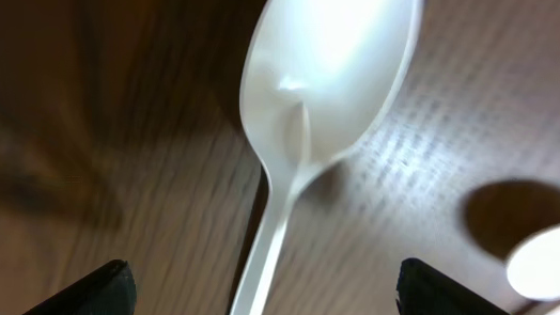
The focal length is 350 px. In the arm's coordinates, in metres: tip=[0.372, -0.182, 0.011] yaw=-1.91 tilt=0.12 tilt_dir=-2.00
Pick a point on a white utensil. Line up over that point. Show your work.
White utensil: pixel (328, 60)
Going straight down, the gripper lands at: (251, 236)
Gap right in the picture ≈ 0.020 m
Gap up in the picture ≈ 0.057 m
Picture right, in the arm's axes = (cos(yaw), sin(yaw)) = (cos(-1.91), sin(-1.91)) = (-0.333, -0.943)
Picture up, in the arm's axes = (-sin(yaw), cos(yaw)) = (0.943, -0.333)
Move = gap right · picture right + gap up · picture up = 0.020 · (-0.333, -0.943) + 0.057 · (0.943, -0.333) = (0.047, -0.038) m
Target = tip + move = (0.372, -0.182) + (0.047, -0.038) = (0.419, -0.220) m
Length of the move = √(0.047² + (-0.038)²) = 0.060 m
Lined up already (within 0.02 m)? 0.060 ≥ 0.02, so no
